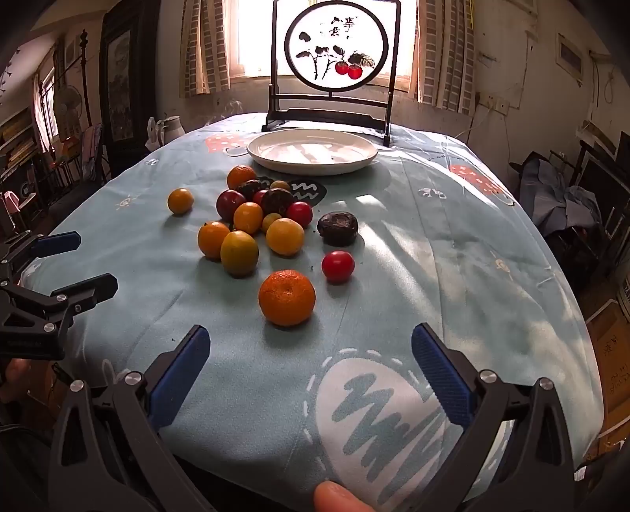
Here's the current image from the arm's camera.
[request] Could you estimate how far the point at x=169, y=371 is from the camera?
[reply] Estimated at 7.0 cm.
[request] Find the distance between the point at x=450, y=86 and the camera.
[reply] Its depth is about 76.1 cm.
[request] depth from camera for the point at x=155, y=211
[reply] Around 31.5 cm.
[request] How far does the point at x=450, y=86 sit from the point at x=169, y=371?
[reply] About 126.6 cm, straight-line.
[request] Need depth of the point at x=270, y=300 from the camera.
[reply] That's 17.6 cm.
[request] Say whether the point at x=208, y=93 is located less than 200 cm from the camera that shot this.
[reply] yes
